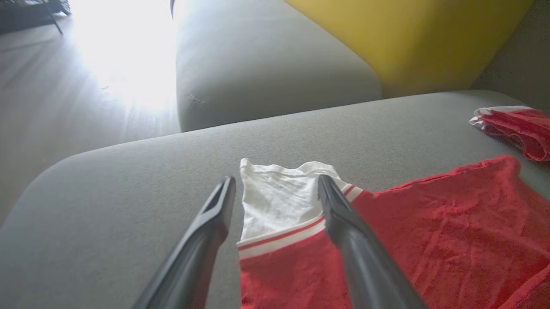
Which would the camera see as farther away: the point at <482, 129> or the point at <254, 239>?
point at <482, 129>
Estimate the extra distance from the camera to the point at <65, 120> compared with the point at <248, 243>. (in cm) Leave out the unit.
69.9
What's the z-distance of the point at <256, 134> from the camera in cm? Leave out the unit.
34.6
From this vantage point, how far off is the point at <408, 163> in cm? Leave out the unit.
30.3
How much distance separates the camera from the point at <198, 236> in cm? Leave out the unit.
7.2
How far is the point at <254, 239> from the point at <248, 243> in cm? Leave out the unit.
0.7
